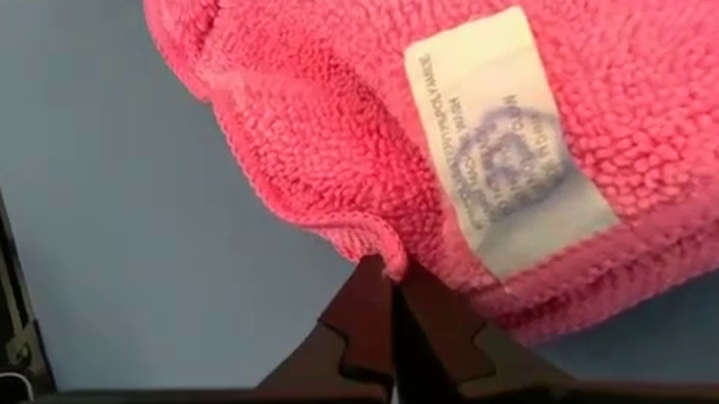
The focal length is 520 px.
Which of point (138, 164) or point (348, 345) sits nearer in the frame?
point (348, 345)

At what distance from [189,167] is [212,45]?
0.06 meters

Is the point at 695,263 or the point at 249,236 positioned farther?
the point at 249,236

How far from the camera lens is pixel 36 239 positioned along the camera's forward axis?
0.757 feet

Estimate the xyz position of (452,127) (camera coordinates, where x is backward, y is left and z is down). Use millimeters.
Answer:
(-101, -18, -14)

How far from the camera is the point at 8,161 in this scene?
9.75 inches

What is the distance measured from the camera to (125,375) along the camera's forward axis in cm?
19.1

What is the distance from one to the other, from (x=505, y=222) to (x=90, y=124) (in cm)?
19.4

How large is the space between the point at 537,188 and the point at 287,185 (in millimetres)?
55

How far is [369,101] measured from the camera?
0.380 feet

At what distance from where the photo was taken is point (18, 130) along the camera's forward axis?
0.25m

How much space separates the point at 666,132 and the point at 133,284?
17.8 centimetres

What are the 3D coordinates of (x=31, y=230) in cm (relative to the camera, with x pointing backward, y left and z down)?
(-23.3, 15.3, 1.3)

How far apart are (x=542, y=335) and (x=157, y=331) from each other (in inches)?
5.36

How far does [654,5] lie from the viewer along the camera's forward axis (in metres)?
0.09

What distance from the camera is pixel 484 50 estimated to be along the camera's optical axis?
0.330 ft

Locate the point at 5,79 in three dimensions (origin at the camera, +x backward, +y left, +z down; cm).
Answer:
(-25.7, 18.4, -6.4)

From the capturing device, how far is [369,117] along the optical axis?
116 mm

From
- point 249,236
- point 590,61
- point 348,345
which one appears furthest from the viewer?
point 249,236

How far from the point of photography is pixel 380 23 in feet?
0.36

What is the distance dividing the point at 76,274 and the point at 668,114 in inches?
8.56

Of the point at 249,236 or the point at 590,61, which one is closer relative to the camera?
the point at 590,61

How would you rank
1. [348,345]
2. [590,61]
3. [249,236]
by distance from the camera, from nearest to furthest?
[348,345] → [590,61] → [249,236]
